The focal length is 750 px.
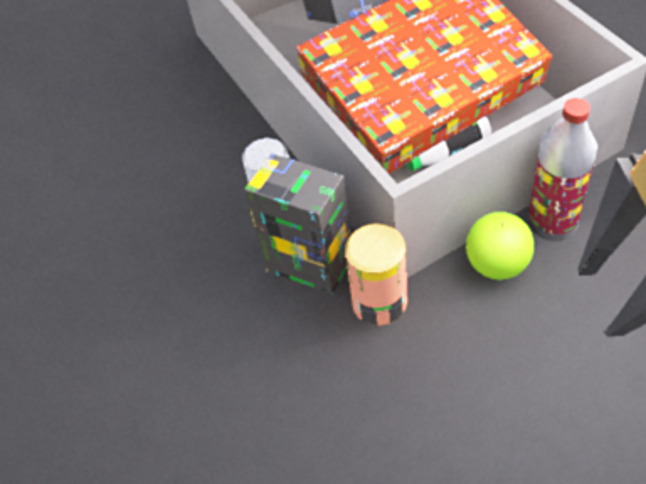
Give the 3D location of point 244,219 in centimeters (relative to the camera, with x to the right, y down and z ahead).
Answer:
(-10.2, -3.1, 104.0)

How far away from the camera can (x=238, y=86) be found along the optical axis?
3.928 feet

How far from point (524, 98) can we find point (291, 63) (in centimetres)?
37.7

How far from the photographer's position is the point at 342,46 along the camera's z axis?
1017mm

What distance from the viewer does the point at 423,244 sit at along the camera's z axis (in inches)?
36.20

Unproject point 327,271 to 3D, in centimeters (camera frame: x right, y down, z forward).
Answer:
(0.6, 3.5, 91.4)

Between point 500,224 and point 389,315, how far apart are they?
17.1 centimetres

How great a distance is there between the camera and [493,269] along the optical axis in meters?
0.895

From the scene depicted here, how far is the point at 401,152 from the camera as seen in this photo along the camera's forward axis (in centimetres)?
96.7

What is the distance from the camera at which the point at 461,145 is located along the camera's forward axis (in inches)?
40.58

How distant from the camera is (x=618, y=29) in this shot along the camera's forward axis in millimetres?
1200

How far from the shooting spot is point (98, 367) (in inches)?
36.80
